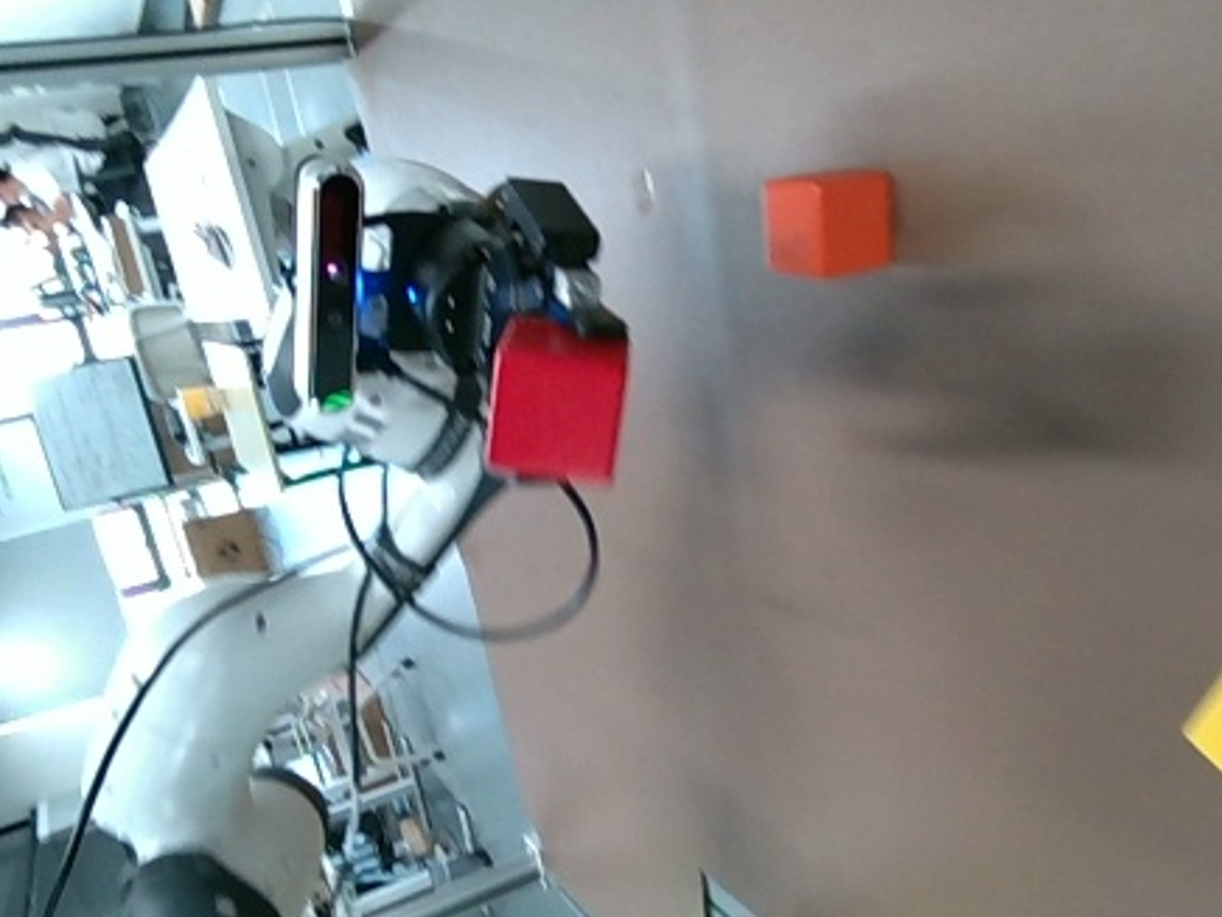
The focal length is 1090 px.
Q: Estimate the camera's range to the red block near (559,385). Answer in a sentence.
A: It's 477 mm away.
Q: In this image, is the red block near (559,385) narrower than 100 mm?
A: Yes
